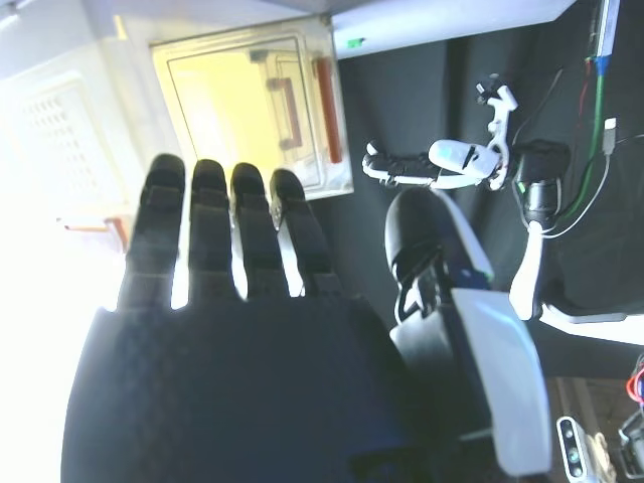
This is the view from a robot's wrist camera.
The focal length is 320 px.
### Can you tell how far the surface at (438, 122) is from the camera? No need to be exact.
0.77 meters.

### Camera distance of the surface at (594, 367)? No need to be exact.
0.94 meters.

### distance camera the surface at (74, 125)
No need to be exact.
0.18 meters.

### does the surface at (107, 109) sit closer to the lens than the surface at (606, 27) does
Yep.

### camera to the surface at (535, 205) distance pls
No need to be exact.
0.48 meters.

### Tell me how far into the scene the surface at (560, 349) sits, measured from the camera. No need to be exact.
0.94 meters.

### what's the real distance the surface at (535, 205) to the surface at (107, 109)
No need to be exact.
0.54 meters.

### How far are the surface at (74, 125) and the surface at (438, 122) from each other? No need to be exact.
0.77 meters.

